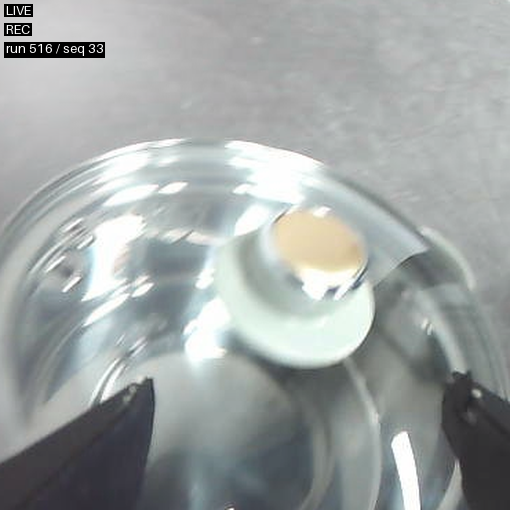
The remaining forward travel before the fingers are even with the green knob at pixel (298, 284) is 0.099m.
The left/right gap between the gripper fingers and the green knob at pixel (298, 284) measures 0.001m to the left.
